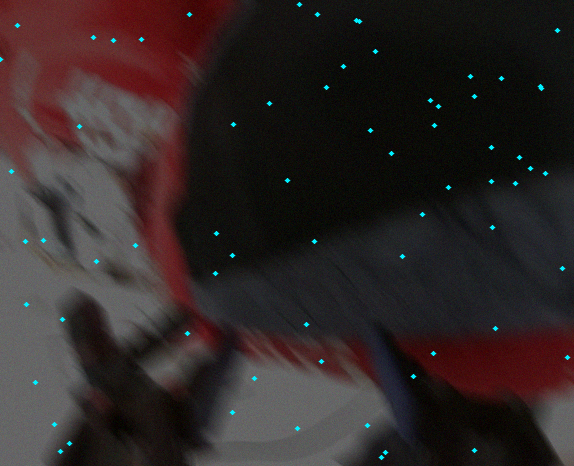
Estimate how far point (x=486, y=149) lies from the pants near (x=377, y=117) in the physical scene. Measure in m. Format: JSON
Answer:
{"result_m": 0.057}
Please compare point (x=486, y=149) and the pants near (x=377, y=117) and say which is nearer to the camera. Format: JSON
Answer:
{"result": "point (x=486, y=149)"}
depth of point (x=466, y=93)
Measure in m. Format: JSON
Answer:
{"result_m": 0.087}
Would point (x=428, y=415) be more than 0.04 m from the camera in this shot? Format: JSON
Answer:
{"result": true}
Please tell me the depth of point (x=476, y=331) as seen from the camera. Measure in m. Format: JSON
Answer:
{"result_m": 0.100}
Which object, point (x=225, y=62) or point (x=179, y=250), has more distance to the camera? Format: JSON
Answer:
{"result": "point (x=179, y=250)"}
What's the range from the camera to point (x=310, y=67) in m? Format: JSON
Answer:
{"result_m": 0.152}
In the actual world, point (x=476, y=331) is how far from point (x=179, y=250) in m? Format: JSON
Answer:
{"result_m": 0.471}
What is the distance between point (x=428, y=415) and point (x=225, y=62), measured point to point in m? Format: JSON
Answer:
{"result_m": 0.373}
